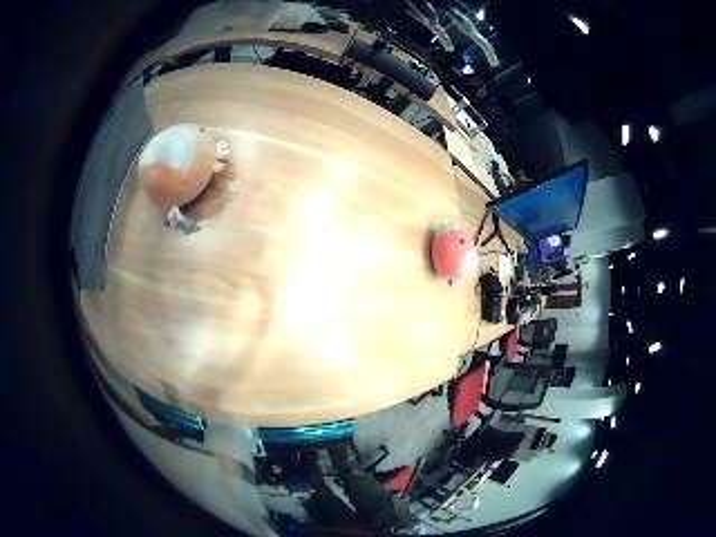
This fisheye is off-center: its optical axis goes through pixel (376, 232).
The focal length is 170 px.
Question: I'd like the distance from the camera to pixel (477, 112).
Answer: 30.1 inches

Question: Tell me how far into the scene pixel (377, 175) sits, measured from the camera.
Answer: 13.4 inches

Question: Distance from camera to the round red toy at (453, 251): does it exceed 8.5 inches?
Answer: yes

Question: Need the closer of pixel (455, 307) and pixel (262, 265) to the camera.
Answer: pixel (262, 265)

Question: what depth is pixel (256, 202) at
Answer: 8.3 inches

